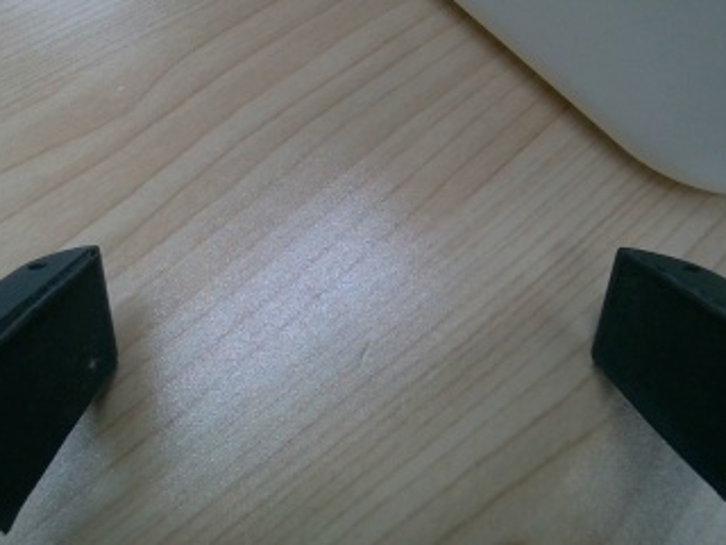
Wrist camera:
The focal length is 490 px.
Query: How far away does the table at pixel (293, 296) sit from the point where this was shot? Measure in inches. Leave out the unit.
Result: 4.1
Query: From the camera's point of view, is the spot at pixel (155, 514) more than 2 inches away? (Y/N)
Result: Y
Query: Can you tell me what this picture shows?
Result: A light wood-grain surface is seen between two dark gripper fingers, with part of a pale, round-cornered object at the top right.
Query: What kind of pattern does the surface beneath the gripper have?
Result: It has a wood-grain pattern of thin, darker lines running diagonally.
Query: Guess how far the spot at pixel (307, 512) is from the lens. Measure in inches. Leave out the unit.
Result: 3.5
